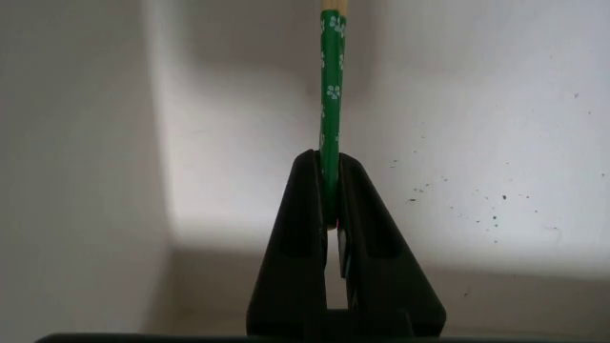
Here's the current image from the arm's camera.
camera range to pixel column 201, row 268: 212mm
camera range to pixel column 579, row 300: 223mm
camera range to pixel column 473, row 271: 214mm
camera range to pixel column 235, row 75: 168mm
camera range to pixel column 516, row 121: 177mm
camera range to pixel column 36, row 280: 99mm
